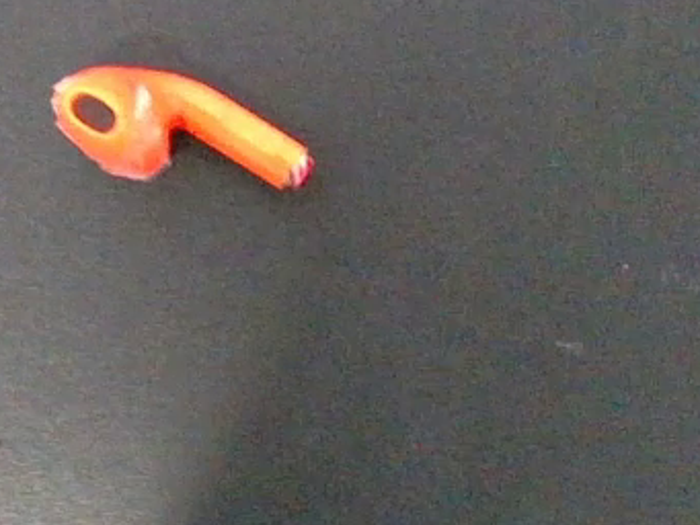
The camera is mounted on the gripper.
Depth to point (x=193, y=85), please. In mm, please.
The depth is 116 millimetres.

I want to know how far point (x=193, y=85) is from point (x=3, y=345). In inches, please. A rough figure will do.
Approximately 2 inches.

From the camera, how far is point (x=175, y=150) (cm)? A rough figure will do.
12 centimetres, roughly.

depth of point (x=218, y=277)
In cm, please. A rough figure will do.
It's 12 centimetres away.

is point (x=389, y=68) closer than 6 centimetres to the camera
No

